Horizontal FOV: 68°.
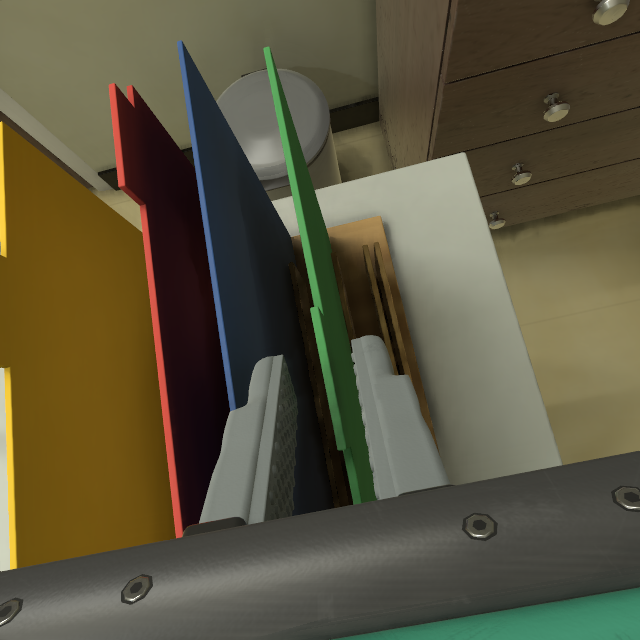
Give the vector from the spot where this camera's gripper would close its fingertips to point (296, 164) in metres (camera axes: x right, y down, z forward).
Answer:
(-0.012, -0.086, 0.046)

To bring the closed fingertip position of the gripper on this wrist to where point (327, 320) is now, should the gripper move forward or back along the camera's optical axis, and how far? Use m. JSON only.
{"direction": "forward", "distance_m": 0.024}

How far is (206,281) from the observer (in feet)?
0.84

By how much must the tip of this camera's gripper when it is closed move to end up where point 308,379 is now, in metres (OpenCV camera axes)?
(-0.009, 0.024, 0.170)

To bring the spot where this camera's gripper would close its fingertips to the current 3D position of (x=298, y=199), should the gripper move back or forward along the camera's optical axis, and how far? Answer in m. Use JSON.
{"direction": "forward", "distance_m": 0.025}

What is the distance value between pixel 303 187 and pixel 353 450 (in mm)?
121

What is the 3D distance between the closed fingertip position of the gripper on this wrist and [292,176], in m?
0.08

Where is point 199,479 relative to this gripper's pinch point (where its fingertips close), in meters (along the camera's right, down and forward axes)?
(-0.049, 0.046, 0.027)

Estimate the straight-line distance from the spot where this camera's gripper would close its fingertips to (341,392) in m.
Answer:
0.02

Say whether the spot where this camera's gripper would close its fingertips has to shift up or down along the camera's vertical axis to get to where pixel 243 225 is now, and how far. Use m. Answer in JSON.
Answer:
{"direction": "up", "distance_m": 0.065}

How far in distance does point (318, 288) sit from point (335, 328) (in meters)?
0.05

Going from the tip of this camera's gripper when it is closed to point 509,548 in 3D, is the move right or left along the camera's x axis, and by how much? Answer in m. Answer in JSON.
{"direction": "right", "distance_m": 0.024}

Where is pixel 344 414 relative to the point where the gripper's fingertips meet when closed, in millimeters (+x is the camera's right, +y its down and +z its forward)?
(8, 16, 5)

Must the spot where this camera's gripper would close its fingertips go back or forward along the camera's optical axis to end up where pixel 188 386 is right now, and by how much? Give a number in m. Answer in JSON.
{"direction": "forward", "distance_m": 0.037}

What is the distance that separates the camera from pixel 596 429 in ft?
3.50

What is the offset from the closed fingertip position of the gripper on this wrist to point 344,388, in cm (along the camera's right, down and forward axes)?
(0.9, 1.1, 3.3)

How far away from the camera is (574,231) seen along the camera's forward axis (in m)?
1.17

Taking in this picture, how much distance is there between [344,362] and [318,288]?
66mm

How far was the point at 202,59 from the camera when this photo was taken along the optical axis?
3.310 ft

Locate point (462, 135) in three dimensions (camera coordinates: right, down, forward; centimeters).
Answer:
(21.5, -27.9, 71.8)
